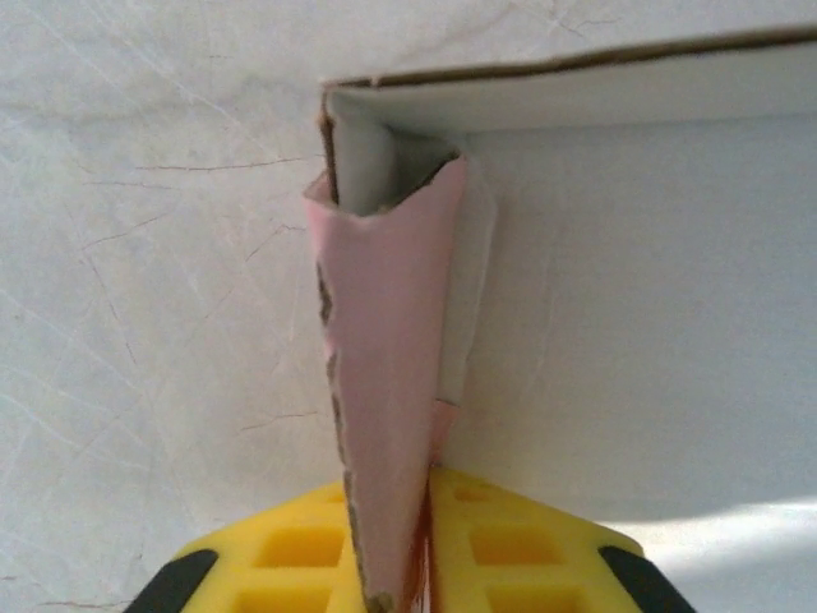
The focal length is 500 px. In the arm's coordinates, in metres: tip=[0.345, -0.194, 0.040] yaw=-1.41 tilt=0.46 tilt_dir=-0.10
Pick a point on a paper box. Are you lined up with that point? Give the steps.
Paper box: pixel (566, 245)
Spot straight below the gripper: (392, 461)
Error right in the picture ≈ 0.039 m
Error up in the picture ≈ 0.049 m
Picture right, in the arm's axes = (cos(yaw), sin(yaw)) = (cos(-1.41), sin(-1.41)) = (0.160, -0.987)
Picture up, in the arm's axes = (-sin(yaw), cos(yaw)) = (0.987, 0.160)
Move = error right · picture right + error up · picture up = 0.039 · (0.160, -0.987) + 0.049 · (0.987, 0.160) = (0.055, -0.031) m
Goal = tip + move = (0.345, -0.194) + (0.055, -0.031) = (0.400, -0.225) m
Distance to move = √(0.055² + (-0.031)²) = 0.063 m
Lined up (within 0.02 m)? 0.063 ≥ 0.02, so no
